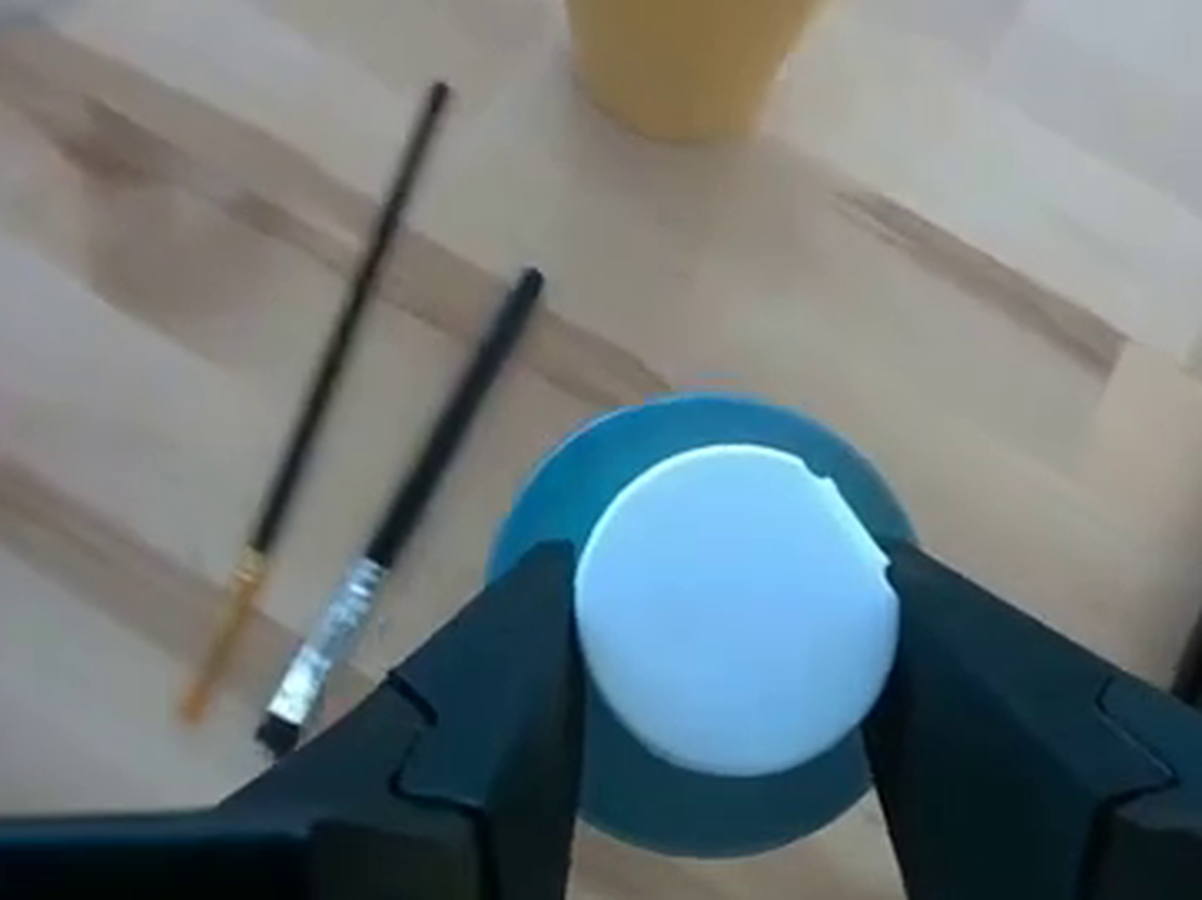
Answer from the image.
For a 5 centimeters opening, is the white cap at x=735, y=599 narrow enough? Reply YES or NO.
YES
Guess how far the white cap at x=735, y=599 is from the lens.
9 centimeters
